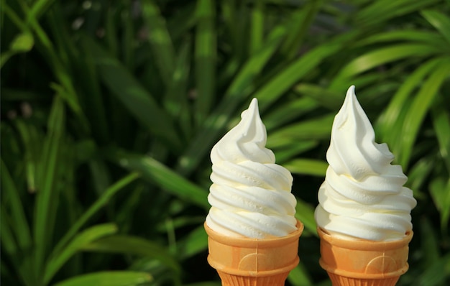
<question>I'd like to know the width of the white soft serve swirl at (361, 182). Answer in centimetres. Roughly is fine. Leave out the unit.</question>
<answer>5</answer>
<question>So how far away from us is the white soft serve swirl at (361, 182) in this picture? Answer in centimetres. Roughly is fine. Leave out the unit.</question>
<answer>52</answer>
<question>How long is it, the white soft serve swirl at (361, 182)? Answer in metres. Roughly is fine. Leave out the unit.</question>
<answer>0.08</answer>
